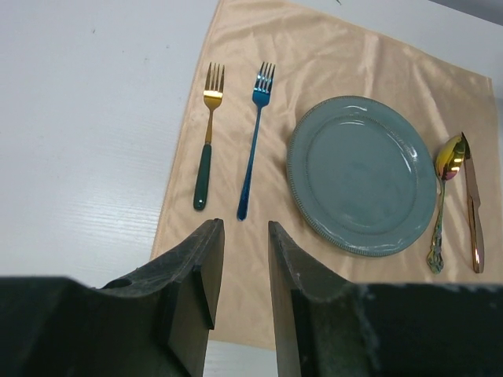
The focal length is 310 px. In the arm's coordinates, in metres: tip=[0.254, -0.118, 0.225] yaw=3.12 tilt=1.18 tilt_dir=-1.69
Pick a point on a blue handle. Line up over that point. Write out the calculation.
Blue handle: at (245, 192)
Where the gripper would land: (206, 255)
Gap right in the image ~ 0.042 m
Gap up in the image ~ 0.076 m
Image right, in the arm's axes = (cos(yaw), sin(yaw)) = (cos(3.12), sin(3.12)) = (-1.000, 0.022)
Image up, in the arm's axes = (-sin(yaw), cos(yaw)) = (-0.022, -1.000)
Move = gap right * image right + gap up * image up = 0.042 * (-1.000, 0.022) + 0.076 * (-0.022, -1.000) = (-0.044, -0.075) m
Goal = tip + move = (0.254, -0.118) + (-0.044, -0.075) = (0.210, -0.193) m
Distance to move = sqrt((-0.044)**2 + (-0.075)**2) = 0.087 m
Already lined up (within 0.02 m)? 0.087 >= 0.02, so no
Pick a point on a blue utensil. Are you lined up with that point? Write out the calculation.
Blue utensil: at (262, 88)
Where the gripper would land: (206, 255)
Gap right in the image ~ 0.061 m
Gap up in the image ~ 0.221 m
Image right, in the arm's axes = (cos(yaw), sin(yaw)) = (cos(3.12), sin(3.12)) = (-1.000, 0.022)
Image up, in the arm's axes = (-sin(yaw), cos(yaw)) = (-0.022, -1.000)
Move = gap right * image right + gap up * image up = 0.061 * (-1.000, 0.022) + 0.221 * (-0.022, -1.000) = (-0.066, -0.220) m
Goal = tip + move = (0.254, -0.118) + (-0.066, -0.220) = (0.188, -0.338) m
Distance to move = sqrt((-0.066)**2 + (-0.220)**2) = 0.230 m
Lined up (within 0.02 m)? 0.230 >= 0.02, so no
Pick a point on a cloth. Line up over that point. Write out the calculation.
Cloth: at (325, 56)
Where the gripper would land: (206, 255)
Gap right in the image ~ 0.160 m
Gap up in the image ~ 0.297 m
Image right, in the arm's axes = (cos(yaw), sin(yaw)) = (cos(3.12), sin(3.12)) = (-1.000, 0.022)
Image up, in the arm's axes = (-sin(yaw), cos(yaw)) = (-0.022, -1.000)
Move = gap right * image right + gap up * image up = 0.160 * (-1.000, 0.022) + 0.297 * (-0.022, -1.000) = (-0.167, -0.293) m
Goal = tip + move = (0.254, -0.118) + (-0.167, -0.293) = (0.087, -0.411) m
Distance to move = sqrt((-0.167)**2 + (-0.293)**2) = 0.337 m
Already lined up (within 0.02 m)? 0.337 >= 0.02, so no
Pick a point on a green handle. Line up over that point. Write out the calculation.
Green handle: at (203, 174)
Where the gripper would land: (206, 255)
Gap right in the image ~ -0.010 m
Gap up in the image ~ 0.092 m
Image right, in the arm's axes = (cos(yaw), sin(yaw)) = (cos(3.12), sin(3.12)) = (-1.000, 0.022)
Image up, in the arm's axes = (-sin(yaw), cos(yaw)) = (-0.022, -1.000)
Move = gap right * image right + gap up * image up = -0.010 * (-1.000, 0.022) + 0.092 * (-0.022, -1.000) = (0.008, -0.092) m
Goal = tip + move = (0.254, -0.118) + (0.008, -0.092) = (0.262, -0.210) m
Distance to move = sqrt(0.008**2 + (-0.092)**2) = 0.092 m
Already lined up (within 0.02 m)? 0.092 >= 0.02, so no
